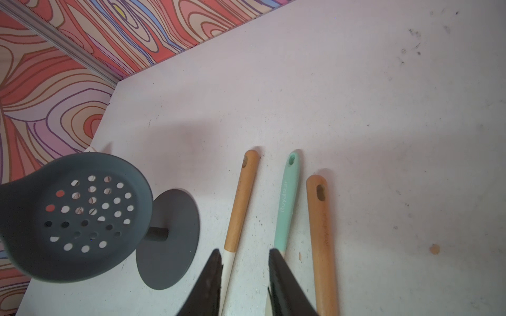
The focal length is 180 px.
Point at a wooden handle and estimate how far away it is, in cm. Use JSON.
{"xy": [320, 225], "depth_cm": 18.5}
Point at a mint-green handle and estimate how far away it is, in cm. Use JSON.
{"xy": [292, 167], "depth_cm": 22.0}
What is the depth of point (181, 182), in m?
0.321
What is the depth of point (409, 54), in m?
0.219
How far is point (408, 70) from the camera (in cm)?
21.3
